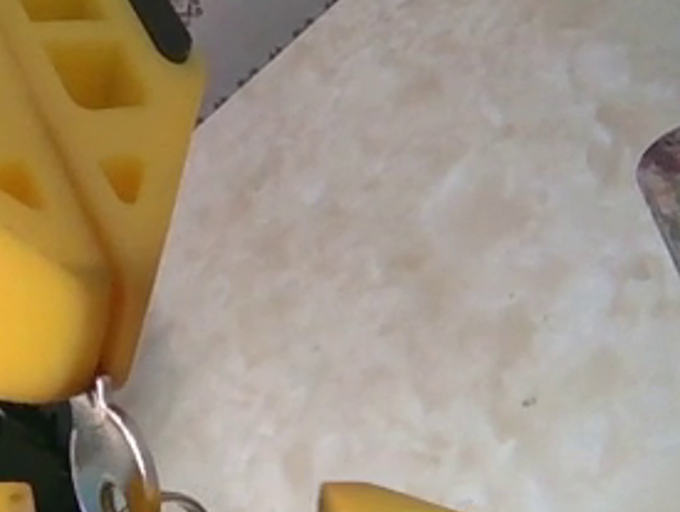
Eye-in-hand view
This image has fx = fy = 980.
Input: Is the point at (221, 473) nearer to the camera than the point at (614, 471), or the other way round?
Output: the point at (614, 471)
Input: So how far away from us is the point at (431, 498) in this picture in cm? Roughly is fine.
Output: 40 cm
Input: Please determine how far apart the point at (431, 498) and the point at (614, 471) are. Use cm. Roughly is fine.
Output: 7 cm
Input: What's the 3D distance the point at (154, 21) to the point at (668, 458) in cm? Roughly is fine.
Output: 29 cm
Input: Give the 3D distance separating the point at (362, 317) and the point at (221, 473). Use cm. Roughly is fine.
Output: 10 cm
